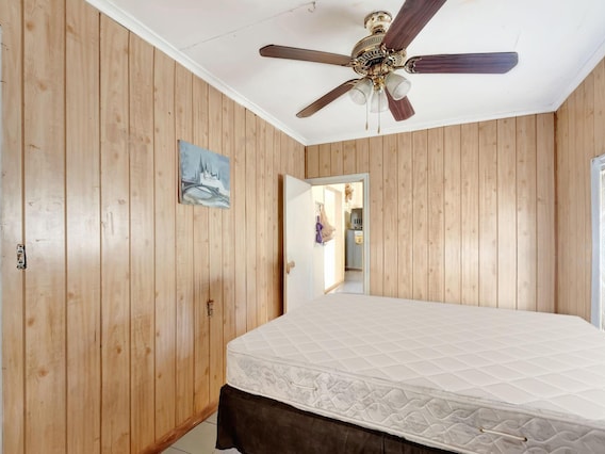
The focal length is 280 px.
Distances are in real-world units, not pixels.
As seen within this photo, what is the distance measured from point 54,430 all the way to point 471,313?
2.22m

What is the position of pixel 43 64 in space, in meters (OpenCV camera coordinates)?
(-1.11, -0.69, 1.19)

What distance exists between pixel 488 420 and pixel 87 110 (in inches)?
80.4

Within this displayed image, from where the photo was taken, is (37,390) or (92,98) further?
(92,98)

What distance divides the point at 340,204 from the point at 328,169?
9.38 feet

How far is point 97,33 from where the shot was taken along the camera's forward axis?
1.38 m

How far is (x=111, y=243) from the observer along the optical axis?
1438mm

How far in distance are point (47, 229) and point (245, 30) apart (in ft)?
4.67

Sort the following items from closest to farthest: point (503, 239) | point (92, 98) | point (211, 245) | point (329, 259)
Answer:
1. point (92, 98)
2. point (211, 245)
3. point (503, 239)
4. point (329, 259)

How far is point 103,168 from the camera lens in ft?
4.63

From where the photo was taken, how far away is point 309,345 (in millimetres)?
1257

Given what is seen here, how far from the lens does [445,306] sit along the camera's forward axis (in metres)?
1.89

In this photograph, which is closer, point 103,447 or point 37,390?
point 37,390

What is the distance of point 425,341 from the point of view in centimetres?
129

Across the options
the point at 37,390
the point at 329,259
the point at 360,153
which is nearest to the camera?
the point at 37,390

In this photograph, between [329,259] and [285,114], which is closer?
[285,114]

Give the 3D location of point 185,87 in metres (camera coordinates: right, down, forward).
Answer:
(-0.79, -0.95, 1.88)

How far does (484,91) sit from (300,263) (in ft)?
7.77

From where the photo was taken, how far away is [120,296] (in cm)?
148

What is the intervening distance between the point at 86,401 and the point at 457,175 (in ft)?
11.0

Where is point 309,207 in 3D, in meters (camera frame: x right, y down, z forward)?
(0.09, -0.25, 3.45)

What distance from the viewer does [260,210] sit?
2.70 m

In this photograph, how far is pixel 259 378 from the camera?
3.82 ft
